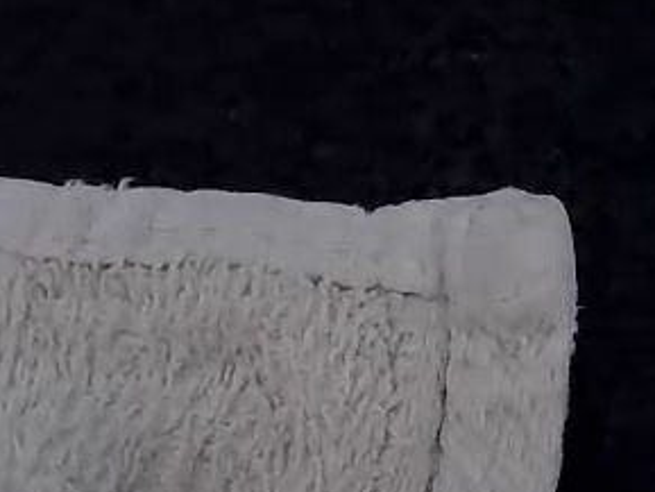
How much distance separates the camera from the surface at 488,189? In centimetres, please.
13.1 cm from the camera.

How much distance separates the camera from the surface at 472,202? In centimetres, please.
13.0 cm from the camera.

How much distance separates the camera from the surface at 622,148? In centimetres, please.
12.9 cm from the camera.

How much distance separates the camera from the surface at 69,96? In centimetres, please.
15.0 cm from the camera.

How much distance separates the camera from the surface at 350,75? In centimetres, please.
14.1 cm from the camera.

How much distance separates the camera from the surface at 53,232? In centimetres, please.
14.1 cm from the camera.

